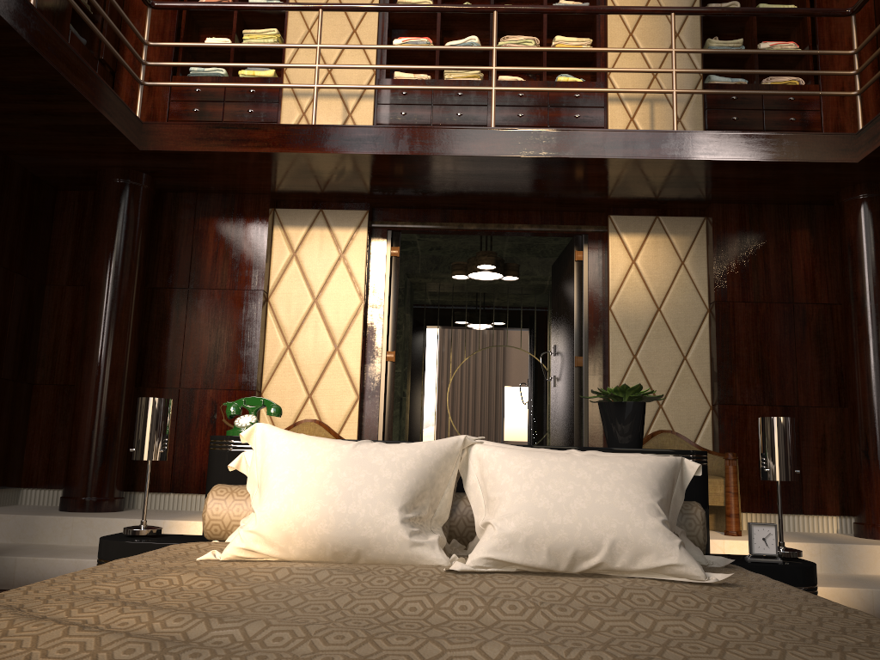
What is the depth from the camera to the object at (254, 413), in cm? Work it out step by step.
Edges: (225, 419), (278, 405)
True size across the line of sight ≈ 18.0 cm
Apparent size = sqrt((278 - 225)^2 + (419 - 405)^2) = 55 px
Focal length ≈ 760 px
Distance from the camera = focal length * true size / apparent size = 760 * 18.0 / 55 = 248.7 cm
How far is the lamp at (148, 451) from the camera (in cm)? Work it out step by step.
Edges: (153, 396), (141, 536)
True size across the line of sight ≈ 40.8 cm
Apparent size = sqrt((153 - 141)^2 + (536 - 396)^2) = 141 px
Distance from the camera = focal length * true size / apparent size = 760 * 40.8 / 141 = 219.9 cm
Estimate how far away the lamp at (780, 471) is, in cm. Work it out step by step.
Edges: (776, 416), (784, 558)
True size across the line of sight ≈ 40.7 cm
Apparent size = sqrt((784 - 776)^2 + (558 - 416)^2) = 142 px
Distance from the camera = focal length * true size / apparent size = 760 * 40.7 / 142 = 217.8 cm
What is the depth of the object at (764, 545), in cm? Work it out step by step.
Edges: (764, 523), (764, 562)
True size across the line of sight ≈ 10.5 cm
Apparent size = 562 - 523 = 39 px
Distance from the camera = focal length * true size / apparent size = 760 * 10.5 / 39 = 204.6 cm
